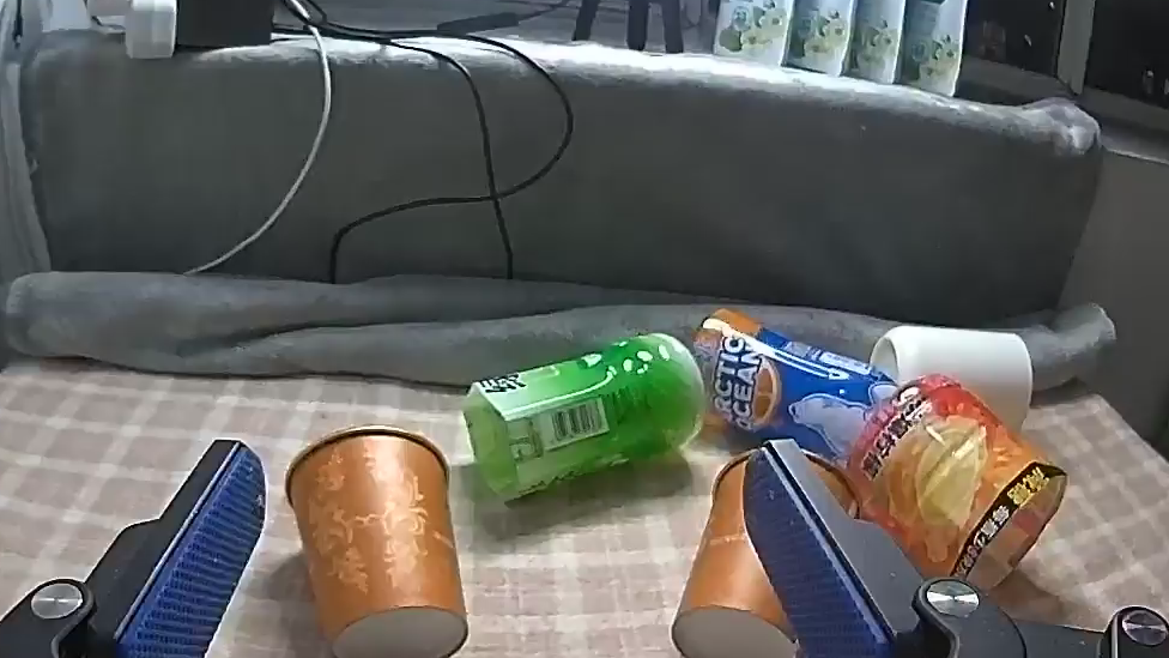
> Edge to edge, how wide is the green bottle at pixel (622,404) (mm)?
It measures about 57 millimeters.
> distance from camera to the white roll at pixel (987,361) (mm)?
Roughly 374 millimeters.
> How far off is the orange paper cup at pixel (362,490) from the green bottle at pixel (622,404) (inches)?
5.7 inches
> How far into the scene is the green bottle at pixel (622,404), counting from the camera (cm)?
I'd estimate 35.9 centimeters.
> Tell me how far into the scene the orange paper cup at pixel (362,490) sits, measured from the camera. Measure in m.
0.270 meters.
